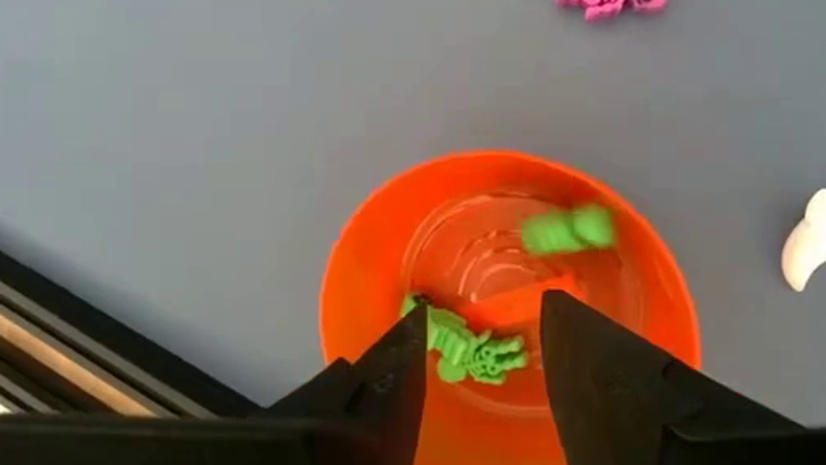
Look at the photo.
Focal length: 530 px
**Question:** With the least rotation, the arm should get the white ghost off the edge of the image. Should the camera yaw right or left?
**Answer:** left

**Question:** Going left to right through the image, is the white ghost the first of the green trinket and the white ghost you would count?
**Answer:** no

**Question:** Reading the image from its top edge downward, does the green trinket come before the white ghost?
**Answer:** no

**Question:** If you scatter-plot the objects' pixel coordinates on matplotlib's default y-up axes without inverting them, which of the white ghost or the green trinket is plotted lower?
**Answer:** the white ghost

